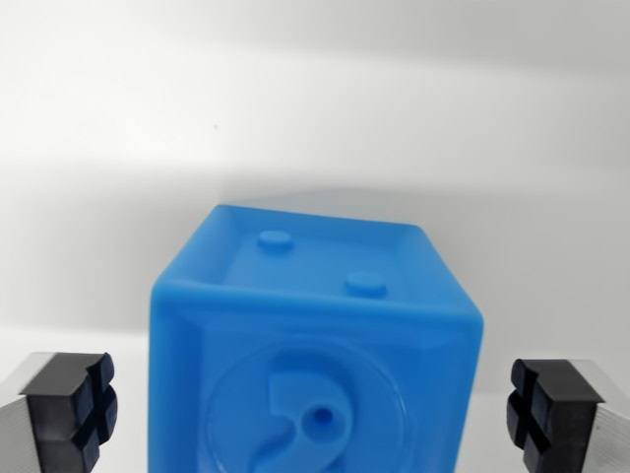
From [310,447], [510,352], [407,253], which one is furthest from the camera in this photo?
[510,352]

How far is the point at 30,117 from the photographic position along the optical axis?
0.400ft

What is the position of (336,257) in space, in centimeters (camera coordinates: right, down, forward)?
(0.3, 0.4, 10.4)

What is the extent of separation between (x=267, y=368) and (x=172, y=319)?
0.71 inches

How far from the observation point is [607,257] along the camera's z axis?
5.16 inches

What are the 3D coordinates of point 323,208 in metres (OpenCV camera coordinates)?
(0.000, -0.008, 0.128)

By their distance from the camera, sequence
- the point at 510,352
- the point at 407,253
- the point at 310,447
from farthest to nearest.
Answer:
the point at 510,352 → the point at 407,253 → the point at 310,447

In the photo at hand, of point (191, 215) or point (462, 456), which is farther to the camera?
point (462, 456)

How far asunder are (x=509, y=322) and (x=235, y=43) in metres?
0.10

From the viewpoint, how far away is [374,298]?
86 mm

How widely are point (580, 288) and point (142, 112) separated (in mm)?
121

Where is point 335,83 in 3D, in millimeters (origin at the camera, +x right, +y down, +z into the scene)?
(3, -37, 119)

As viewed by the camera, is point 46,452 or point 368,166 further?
point 368,166

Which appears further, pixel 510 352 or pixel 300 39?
pixel 510 352

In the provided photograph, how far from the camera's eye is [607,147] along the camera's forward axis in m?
0.12

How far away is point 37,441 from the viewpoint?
8.9 centimetres

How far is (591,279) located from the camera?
133mm

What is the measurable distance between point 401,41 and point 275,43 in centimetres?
2.9

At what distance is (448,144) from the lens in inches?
4.85

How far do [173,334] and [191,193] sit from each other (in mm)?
55

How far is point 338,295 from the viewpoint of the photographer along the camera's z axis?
0.09m

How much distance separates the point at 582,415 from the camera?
0.09 m
